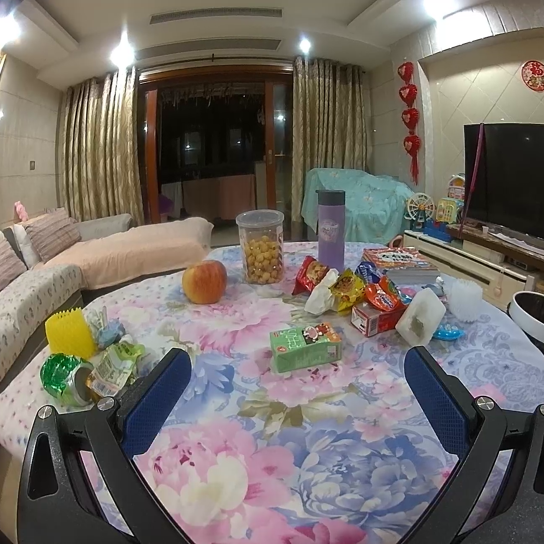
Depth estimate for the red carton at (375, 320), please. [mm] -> ~341 mm
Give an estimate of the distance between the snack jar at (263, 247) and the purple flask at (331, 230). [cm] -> ~15.1 cm
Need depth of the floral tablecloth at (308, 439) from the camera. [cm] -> ~20.3 cm
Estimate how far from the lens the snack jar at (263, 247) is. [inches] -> ~20.6 in
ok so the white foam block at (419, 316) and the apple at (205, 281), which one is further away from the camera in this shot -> The apple
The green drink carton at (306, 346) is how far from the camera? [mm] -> ~299 mm
